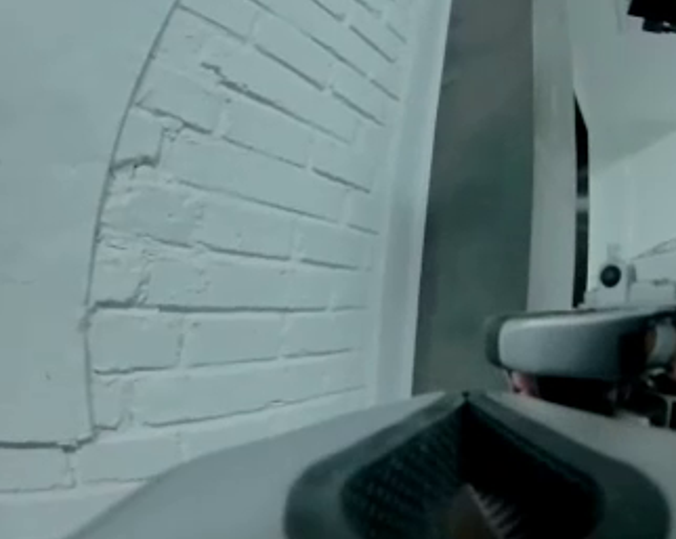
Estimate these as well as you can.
[request] Judging from the image, how far is the point at (x=334, y=368) from the point at (x=315, y=3) (millimetres)? A rough figure will do. Say it as you would aloud.
[reply] five hundred forty-two millimetres
[request] Judging from the image, how far is the point at (x=242, y=223) from the point at (x=584, y=338) (millimetres)? A rough figure will do. Say it as you would aloud.
[reply] three hundred fifty-six millimetres
[request] Judging from the image, how far is the point at (x=328, y=235) from the point at (x=597, y=185) (millimetres)? A rough figure will do. Say it as you would aloud.
[reply] three thousand three hundred fifty-two millimetres
[request] For this image, determine the depth of the point at (x=334, y=368). Measure in millimetres. A rough figure will do. Say it as you would aloud.
[reply] four hundred eighty-three millimetres
[request] Quick one: depth of the point at (x=328, y=235) (millimetres)? A rough figure will do. Say it as you would aloud.
[reply] four hundred fifty-seven millimetres
[request] Could you check which is nearer to the camera, the point at (x=315, y=3) or the point at (x=597, y=185)?
[reply] the point at (x=315, y=3)
